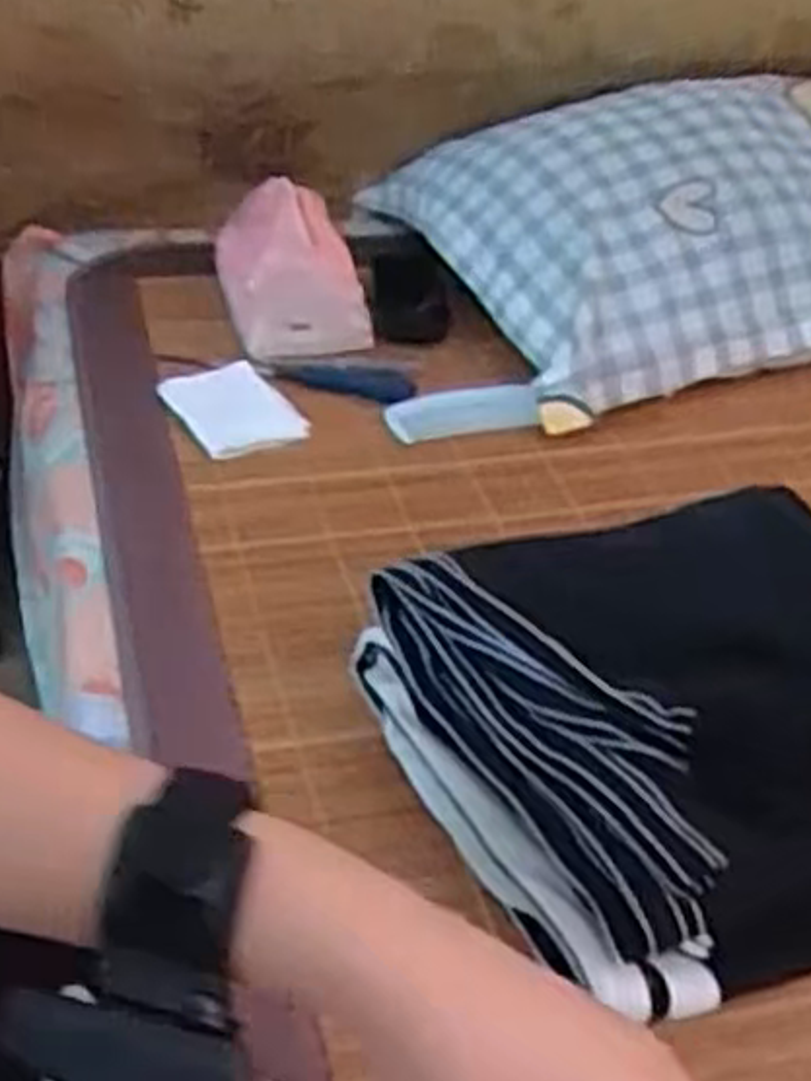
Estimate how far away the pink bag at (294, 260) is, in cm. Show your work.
Edges: (266, 180), (323, 360)
Physical size ≈ 13.8 cm
Size in pixels = √((323 - 266)² + (360 - 180)²) = 189 px
Focal length ≈ 1280 px
Depth = focal length · physical size / size in pixels = 1280 · 13.8 / 189 = 93.5 cm
